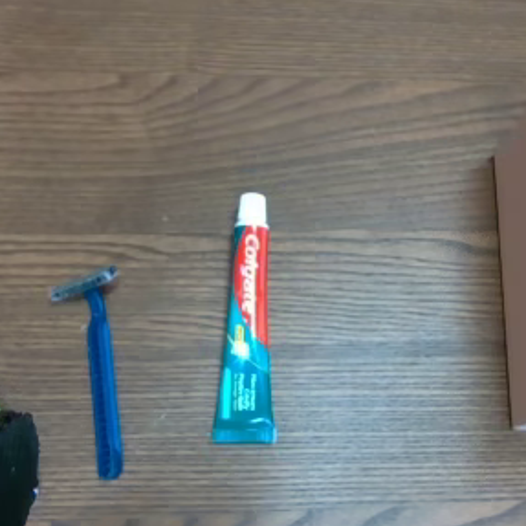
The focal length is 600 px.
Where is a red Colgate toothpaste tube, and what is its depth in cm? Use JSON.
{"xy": [244, 420], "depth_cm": 32.4}
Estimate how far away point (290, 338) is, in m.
0.353
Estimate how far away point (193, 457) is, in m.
0.323
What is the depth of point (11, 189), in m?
0.372
